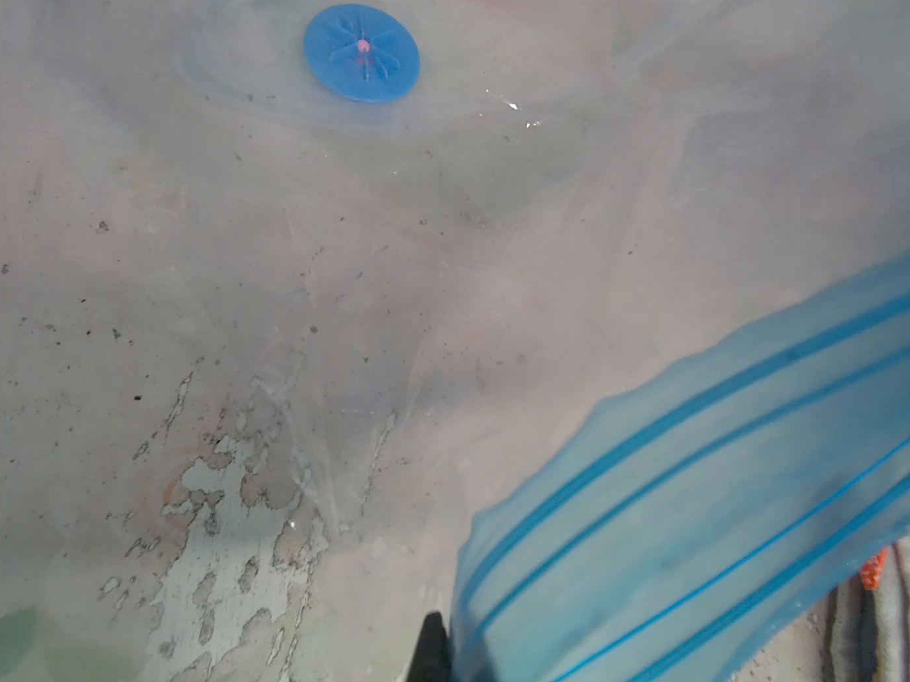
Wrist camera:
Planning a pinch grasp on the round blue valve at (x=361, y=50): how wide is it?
2.2 inches.

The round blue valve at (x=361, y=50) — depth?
8.4 inches.

